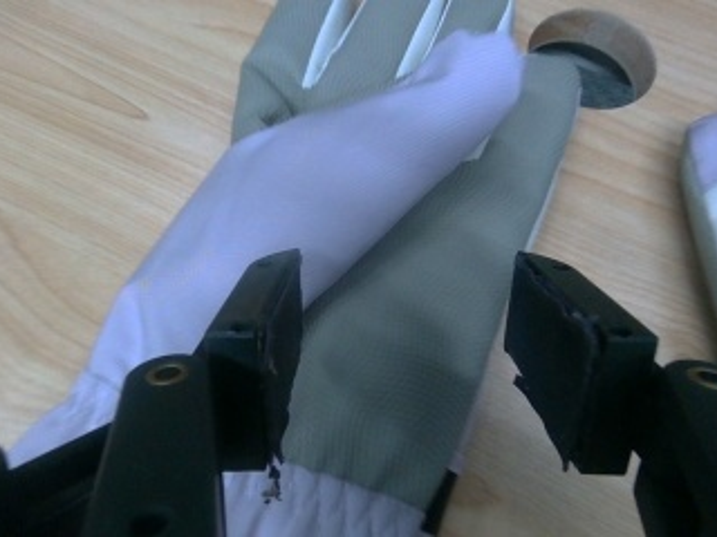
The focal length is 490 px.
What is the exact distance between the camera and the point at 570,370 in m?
0.07

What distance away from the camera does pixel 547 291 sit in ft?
0.28

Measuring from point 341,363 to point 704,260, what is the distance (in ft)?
0.39

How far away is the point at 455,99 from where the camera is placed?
10.5cm

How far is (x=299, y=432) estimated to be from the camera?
0.10 meters

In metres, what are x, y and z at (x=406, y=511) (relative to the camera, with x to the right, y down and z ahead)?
(0.010, 0.049, 0.098)

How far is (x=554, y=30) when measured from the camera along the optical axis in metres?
0.20

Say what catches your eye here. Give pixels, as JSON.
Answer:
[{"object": "cuff", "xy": [330, 502]}]

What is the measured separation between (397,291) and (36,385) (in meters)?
0.12

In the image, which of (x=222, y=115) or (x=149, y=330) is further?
(x=222, y=115)

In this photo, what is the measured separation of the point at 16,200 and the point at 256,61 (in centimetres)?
9.8

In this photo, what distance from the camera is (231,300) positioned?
8.0 cm

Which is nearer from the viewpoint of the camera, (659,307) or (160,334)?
(160,334)

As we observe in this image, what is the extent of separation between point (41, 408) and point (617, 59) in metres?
0.24

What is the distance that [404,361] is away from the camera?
0.12 m

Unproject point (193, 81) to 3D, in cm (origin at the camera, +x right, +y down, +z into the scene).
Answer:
(-6.4, -7.2, 18.7)

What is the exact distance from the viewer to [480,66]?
106 millimetres

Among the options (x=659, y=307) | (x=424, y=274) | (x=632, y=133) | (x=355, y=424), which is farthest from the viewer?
(x=632, y=133)
